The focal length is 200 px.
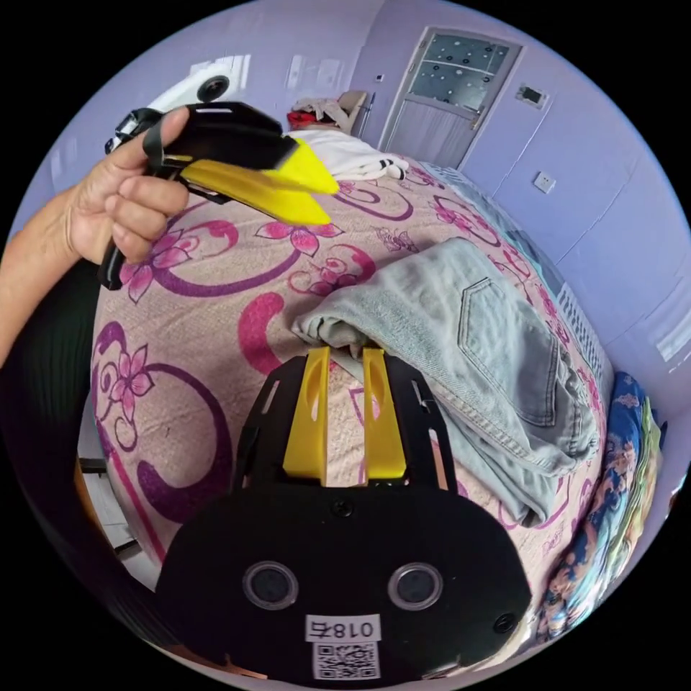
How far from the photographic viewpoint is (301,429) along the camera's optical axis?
0.239ft

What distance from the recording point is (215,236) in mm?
217

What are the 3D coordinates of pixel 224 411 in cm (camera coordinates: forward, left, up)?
(14.6, 10.3, -4.9)

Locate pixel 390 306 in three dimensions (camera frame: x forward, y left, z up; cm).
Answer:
(17.1, -3.6, 4.0)

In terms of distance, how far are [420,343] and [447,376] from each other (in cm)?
3.5

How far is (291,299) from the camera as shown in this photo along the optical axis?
210mm

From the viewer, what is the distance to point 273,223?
0.256 m

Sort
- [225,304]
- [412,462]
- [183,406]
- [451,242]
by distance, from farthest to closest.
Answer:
[451,242] > [225,304] > [183,406] > [412,462]

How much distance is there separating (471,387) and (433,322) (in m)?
0.068

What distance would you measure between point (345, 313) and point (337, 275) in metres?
0.108

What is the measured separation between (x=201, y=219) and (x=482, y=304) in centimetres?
42.1

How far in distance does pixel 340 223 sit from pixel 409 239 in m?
0.128

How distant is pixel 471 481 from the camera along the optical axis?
17.4 cm

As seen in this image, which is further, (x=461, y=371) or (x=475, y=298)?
(x=475, y=298)

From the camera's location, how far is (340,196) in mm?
342

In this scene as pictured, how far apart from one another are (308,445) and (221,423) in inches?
4.70

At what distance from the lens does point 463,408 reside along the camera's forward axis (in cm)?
14.6

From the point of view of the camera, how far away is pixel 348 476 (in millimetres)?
158

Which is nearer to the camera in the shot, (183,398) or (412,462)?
(412,462)

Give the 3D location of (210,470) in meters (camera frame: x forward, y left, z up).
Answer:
(0.123, 0.110, -0.093)

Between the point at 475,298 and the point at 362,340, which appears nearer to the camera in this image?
the point at 362,340

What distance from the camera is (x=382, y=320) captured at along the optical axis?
16.1cm

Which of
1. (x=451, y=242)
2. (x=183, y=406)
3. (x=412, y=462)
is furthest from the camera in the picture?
(x=451, y=242)
